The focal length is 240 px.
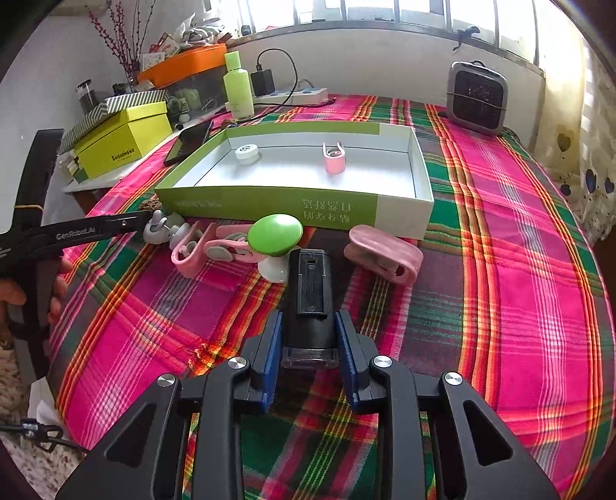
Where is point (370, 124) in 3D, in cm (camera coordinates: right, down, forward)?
(7.2, -14.9, 22.7)

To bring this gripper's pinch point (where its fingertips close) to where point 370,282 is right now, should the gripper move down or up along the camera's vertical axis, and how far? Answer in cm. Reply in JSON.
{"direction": "up", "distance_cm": 2.2}

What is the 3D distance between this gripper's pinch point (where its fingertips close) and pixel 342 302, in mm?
24

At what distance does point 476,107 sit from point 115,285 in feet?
1.867

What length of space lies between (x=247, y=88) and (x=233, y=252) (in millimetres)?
399

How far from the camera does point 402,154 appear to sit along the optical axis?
0.777 feet

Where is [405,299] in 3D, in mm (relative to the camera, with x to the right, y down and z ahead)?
(59, 25, 132)

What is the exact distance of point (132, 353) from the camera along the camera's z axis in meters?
0.124

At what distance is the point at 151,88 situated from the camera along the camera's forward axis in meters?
0.444

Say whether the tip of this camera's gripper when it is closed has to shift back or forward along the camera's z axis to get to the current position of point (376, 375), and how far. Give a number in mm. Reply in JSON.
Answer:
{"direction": "back", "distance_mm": 56}

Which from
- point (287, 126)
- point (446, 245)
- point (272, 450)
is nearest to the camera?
point (272, 450)

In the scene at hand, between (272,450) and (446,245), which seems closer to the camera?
(272,450)

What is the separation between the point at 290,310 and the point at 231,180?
0.185 metres

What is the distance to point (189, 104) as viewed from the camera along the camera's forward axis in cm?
51.3

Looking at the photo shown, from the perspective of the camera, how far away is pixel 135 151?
389mm

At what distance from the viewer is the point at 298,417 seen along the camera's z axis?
0.096 m

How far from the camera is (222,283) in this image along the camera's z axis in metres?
0.155

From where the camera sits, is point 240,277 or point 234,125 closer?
point 240,277

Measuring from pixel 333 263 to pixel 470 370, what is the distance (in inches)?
4.33

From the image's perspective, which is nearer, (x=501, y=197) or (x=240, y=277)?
(x=240, y=277)

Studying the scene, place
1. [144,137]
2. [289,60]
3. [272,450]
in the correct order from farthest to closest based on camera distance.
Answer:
[289,60] → [144,137] → [272,450]

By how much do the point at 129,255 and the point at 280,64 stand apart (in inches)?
26.13

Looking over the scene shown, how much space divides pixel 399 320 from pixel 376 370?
0.058 metres

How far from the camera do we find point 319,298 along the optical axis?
11.5 centimetres

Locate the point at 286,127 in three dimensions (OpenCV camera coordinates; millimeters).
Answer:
(-24, -161, 259)

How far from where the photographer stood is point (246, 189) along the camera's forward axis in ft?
0.539

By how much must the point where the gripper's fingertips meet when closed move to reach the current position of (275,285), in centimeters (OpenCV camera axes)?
(-2.1, -1.9, 2.1)
